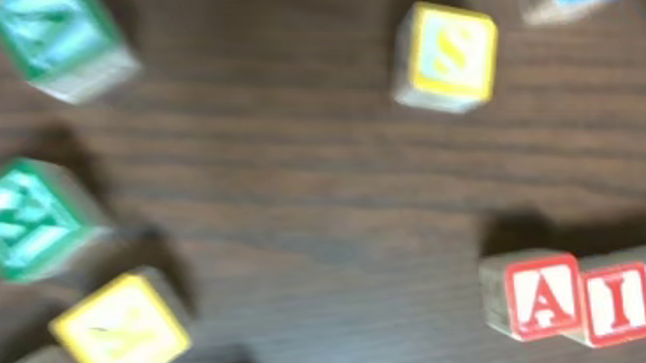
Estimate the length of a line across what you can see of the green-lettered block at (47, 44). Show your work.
Actual size ~ 3.2 cm
Edge pixels: (18, 64), (103, 8)
Apparent size = sqrt((103 - 18)**2 + (64 - 8)**2) = 102 px
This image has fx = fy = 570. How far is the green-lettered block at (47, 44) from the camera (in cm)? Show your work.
Depth = focal length * actual size / apparent size = 570 * 3.2 / 102 = 17.9 cm
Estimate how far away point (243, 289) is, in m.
0.224
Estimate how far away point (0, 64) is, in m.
0.204
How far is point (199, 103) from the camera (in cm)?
21.9
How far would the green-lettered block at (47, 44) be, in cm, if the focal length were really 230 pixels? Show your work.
Depth = focal length * actual size / apparent size = 230 * 3.2 / 102 = 7.2 cm
